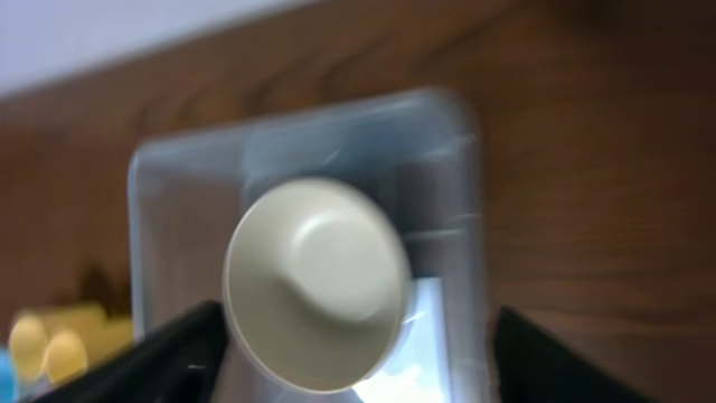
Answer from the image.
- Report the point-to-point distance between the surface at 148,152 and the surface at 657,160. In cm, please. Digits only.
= 39
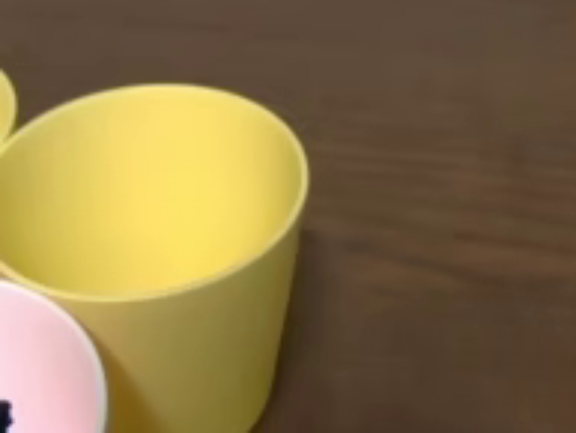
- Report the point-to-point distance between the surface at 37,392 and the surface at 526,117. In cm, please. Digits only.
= 24
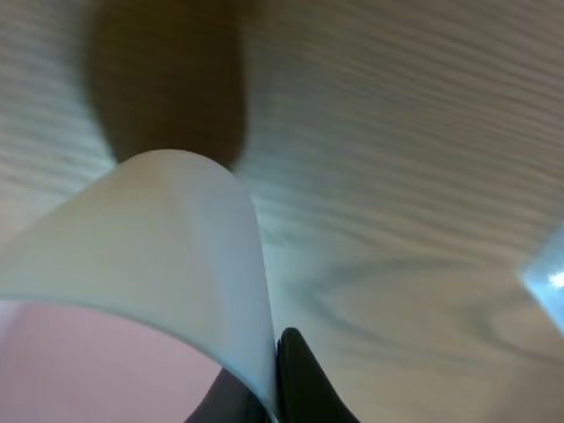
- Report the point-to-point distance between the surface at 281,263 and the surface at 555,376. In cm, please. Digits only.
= 26
